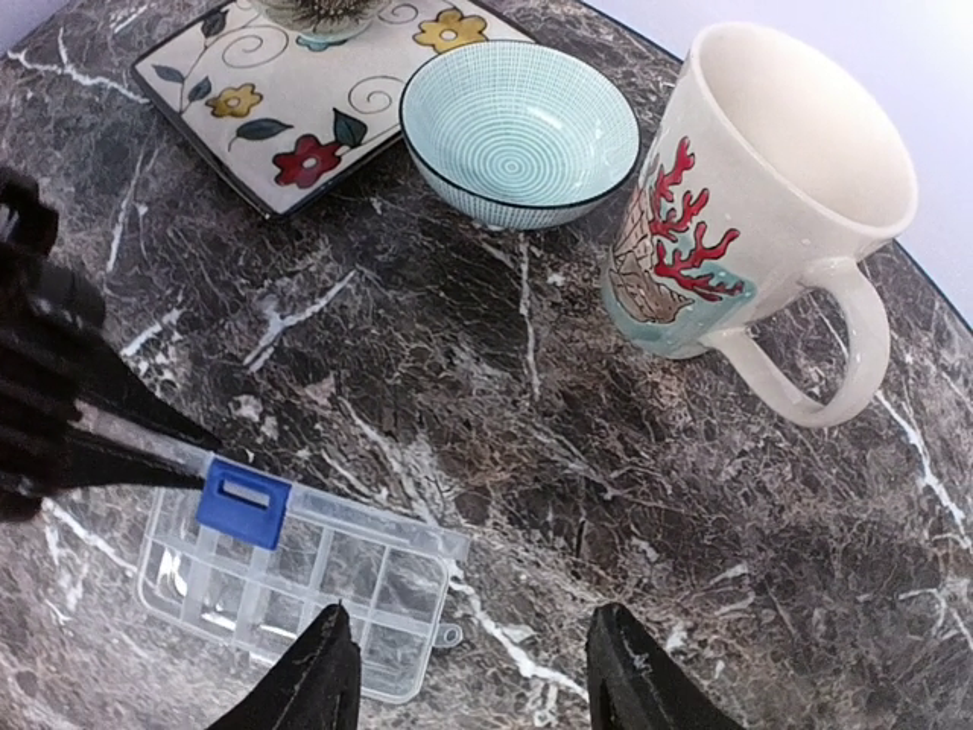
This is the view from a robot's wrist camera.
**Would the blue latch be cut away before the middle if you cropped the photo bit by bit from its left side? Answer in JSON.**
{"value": "yes"}

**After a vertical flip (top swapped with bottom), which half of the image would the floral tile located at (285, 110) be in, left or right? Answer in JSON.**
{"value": "left"}

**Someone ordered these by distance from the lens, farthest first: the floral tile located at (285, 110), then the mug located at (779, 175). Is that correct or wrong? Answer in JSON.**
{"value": "correct"}

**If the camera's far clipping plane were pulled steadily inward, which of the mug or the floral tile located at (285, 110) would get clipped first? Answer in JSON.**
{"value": "the floral tile"}

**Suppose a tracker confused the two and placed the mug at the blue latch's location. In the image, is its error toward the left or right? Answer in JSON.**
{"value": "left"}

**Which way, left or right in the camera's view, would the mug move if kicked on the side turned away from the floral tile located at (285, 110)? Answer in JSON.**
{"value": "left"}

